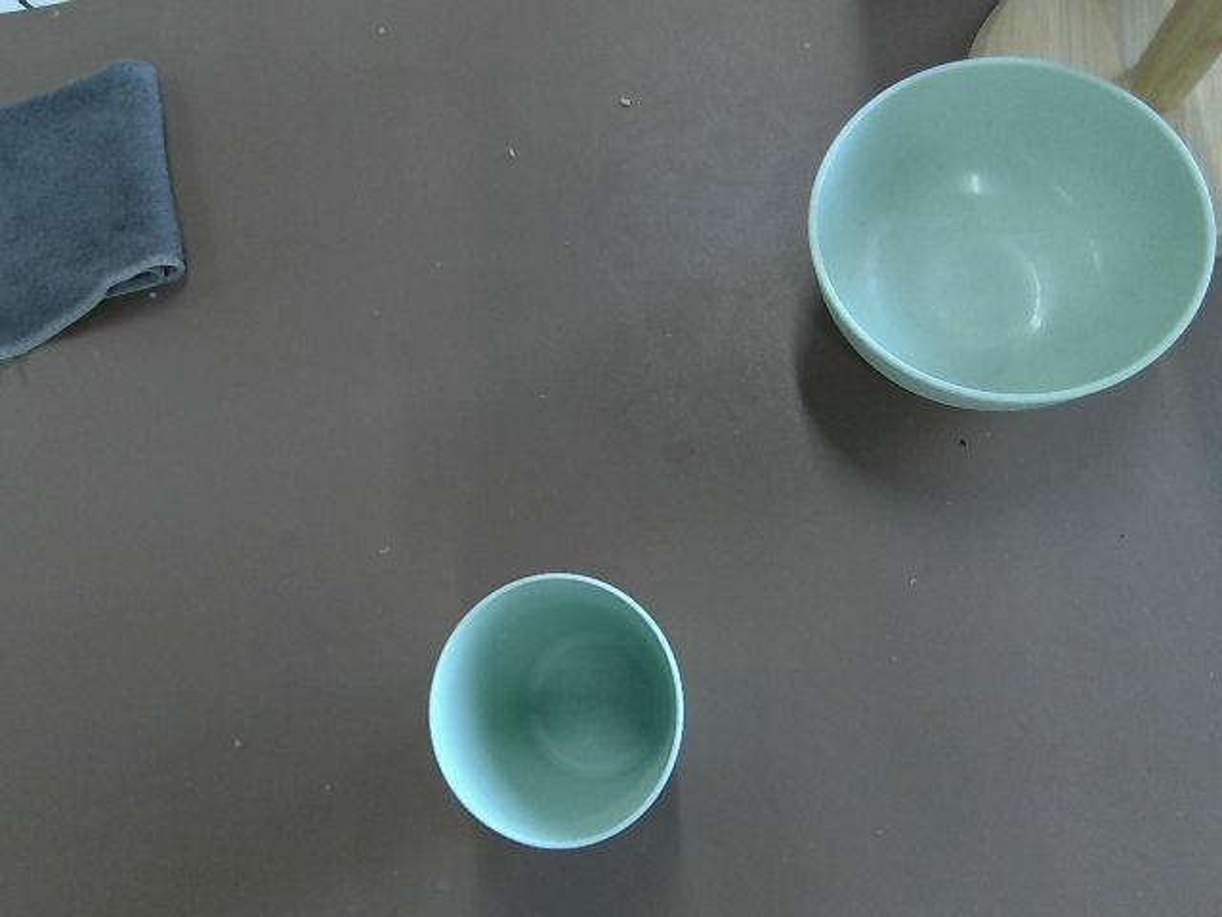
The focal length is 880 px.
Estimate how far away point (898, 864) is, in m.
0.309
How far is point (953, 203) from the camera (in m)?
0.355
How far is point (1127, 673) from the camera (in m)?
0.315
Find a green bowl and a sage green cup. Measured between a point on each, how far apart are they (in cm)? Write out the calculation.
Green bowl: at (1014, 232), depth ≈ 35.0 cm
Sage green cup: at (556, 709), depth ≈ 33.8 cm
Gap in the image plane ≈ 25.9 cm
Depth gap = 35.0 - 33.8 = 1.2 cm
Distance = √(gap in the image plane² + depth gap²) = √(25.9² + 1.2²) = 25.9 cm
